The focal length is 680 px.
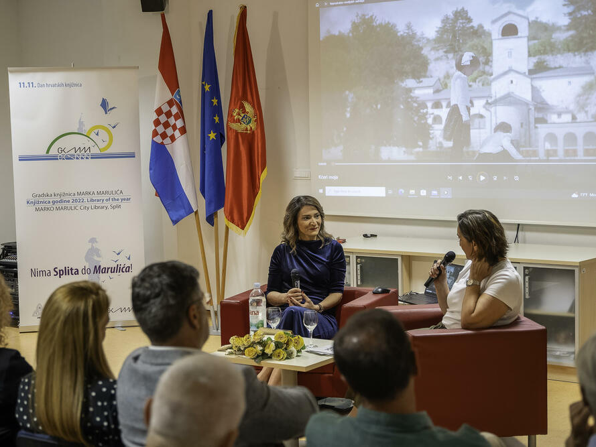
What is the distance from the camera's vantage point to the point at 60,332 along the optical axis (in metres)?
1.94

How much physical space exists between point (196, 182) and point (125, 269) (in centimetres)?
110

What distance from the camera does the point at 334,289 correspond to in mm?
4354

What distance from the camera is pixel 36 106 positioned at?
5663 millimetres

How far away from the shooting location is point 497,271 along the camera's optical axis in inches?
130

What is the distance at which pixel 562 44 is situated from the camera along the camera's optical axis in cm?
468

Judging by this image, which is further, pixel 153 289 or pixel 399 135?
pixel 399 135

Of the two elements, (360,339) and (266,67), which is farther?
(266,67)

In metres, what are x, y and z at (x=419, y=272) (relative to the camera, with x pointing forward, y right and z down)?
(4.94, 0.88, 0.36)

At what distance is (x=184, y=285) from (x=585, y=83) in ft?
12.2

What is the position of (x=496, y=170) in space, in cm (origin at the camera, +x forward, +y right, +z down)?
(506, 148, -39)

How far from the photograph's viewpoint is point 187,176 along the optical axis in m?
5.88

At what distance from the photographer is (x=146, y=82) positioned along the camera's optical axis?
20.7ft

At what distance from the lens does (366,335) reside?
1643 millimetres

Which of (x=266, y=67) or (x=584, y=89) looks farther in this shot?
(x=266, y=67)

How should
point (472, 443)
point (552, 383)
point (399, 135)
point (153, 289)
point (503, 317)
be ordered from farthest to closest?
1. point (399, 135)
2. point (552, 383)
3. point (503, 317)
4. point (153, 289)
5. point (472, 443)

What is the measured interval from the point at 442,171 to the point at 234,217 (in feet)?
5.88

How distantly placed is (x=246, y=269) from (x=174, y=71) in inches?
75.5

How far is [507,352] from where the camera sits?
10.4ft

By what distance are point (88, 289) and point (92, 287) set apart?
2cm

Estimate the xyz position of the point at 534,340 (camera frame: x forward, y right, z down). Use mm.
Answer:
(3180, 1110, 547)

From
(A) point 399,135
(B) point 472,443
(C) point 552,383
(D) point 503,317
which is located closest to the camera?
(B) point 472,443

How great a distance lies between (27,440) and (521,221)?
3.96 meters
